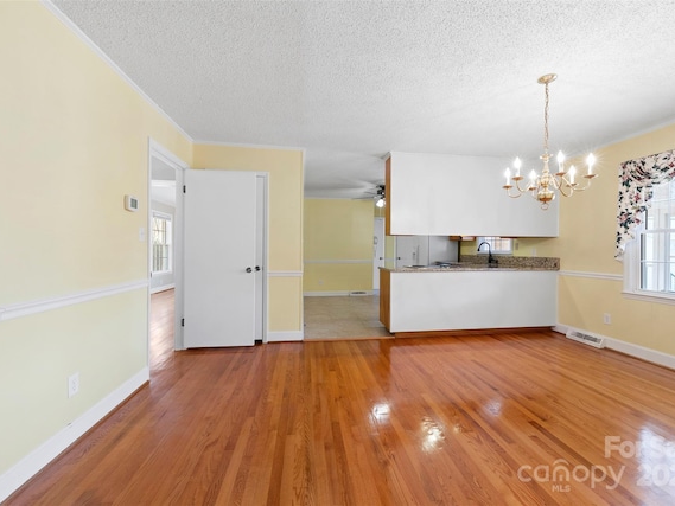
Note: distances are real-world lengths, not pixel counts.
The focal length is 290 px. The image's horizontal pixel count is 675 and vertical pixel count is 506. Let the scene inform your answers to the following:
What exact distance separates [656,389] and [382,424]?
2.37 m

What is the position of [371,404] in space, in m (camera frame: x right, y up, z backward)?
(0.26, -1.11, -2.11)

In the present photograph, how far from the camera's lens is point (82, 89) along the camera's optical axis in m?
1.82

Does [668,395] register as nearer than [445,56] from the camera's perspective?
No

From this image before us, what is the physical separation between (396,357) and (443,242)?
357 centimetres

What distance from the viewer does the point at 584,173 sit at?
3692 mm

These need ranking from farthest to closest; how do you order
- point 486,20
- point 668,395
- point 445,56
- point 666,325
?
point 666,325 → point 668,395 → point 445,56 → point 486,20

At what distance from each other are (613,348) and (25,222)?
16.9 ft

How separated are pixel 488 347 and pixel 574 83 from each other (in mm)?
2715

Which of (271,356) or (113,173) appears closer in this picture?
(113,173)

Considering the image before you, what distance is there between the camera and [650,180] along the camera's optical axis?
2.88m

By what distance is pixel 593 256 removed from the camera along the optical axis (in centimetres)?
352

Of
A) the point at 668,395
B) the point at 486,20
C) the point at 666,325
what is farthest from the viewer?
the point at 666,325

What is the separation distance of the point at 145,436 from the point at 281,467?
93 centimetres

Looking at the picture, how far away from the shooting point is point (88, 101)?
1.87 metres

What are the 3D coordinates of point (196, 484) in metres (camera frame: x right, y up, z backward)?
(-0.68, -1.12, -1.44)

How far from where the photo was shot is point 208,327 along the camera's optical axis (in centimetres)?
335

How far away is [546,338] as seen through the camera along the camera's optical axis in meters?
3.74

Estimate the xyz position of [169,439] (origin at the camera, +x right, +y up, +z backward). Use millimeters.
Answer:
(-1007, -1119, -1785)

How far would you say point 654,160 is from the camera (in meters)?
2.84

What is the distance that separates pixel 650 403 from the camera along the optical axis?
208 centimetres

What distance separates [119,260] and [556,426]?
3220 mm

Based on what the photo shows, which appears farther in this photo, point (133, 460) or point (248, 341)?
point (248, 341)
